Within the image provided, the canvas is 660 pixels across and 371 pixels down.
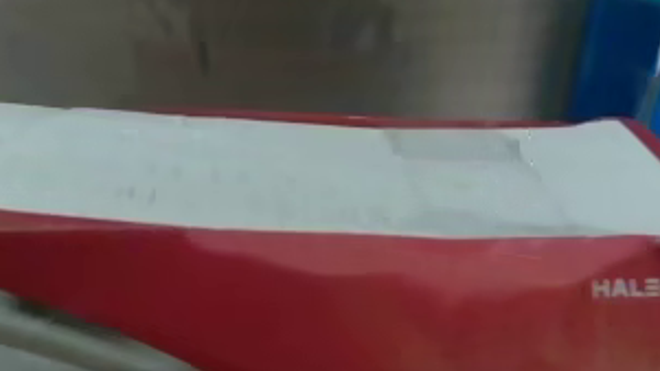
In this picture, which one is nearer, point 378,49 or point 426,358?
point 426,358

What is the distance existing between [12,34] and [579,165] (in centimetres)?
9.1

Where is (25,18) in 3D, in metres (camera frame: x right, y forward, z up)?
(-0.050, 0.115, 0.027)

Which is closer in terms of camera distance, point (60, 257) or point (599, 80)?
point (60, 257)

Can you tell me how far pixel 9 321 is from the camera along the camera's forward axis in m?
0.05

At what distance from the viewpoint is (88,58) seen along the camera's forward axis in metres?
0.12

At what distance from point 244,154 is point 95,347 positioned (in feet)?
0.08

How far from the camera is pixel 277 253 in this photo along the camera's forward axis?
0.176 ft

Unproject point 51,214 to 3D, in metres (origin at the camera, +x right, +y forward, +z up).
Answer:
(-0.021, 0.053, -0.002)

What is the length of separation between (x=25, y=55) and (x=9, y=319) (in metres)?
0.08

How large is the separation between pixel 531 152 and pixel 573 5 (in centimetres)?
6.1

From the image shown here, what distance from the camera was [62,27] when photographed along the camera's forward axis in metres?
0.12

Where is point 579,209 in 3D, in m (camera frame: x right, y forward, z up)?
(0.022, 0.064, -0.002)

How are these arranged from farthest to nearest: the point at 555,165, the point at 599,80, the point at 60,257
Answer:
the point at 599,80, the point at 555,165, the point at 60,257

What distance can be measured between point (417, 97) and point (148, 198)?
0.08 metres

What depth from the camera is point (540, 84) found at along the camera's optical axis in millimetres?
129

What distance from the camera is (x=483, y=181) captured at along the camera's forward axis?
67mm

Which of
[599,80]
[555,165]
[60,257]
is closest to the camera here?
[60,257]

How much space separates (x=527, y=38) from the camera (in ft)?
0.41

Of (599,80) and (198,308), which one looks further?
(599,80)

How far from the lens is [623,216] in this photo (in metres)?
0.06

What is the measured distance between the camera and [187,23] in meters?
0.12

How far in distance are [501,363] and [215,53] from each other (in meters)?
0.08
